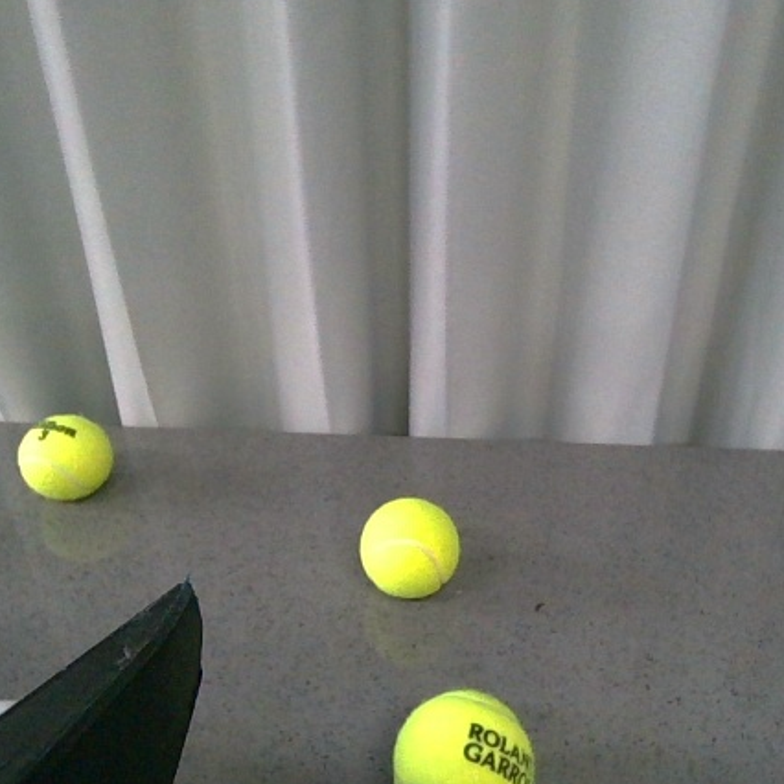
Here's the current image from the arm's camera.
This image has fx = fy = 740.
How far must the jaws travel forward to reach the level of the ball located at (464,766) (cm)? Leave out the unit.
13.6
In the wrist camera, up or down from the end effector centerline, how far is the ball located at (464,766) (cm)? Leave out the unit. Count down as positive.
22.0
